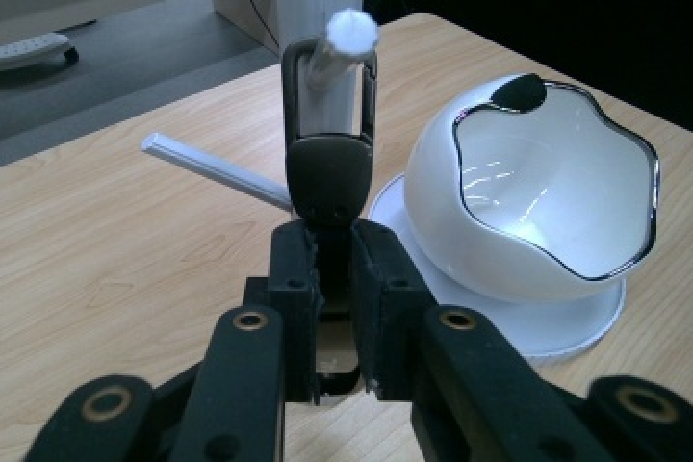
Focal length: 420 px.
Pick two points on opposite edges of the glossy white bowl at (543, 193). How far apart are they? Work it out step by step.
Actual span ≈ 12.3 cm
Edge pixels: (530, 74), (530, 301)
Span in pixels = 301 - 74 = 227 px
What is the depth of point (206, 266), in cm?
29.6
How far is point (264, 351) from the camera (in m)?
0.064
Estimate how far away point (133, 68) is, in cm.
161.7
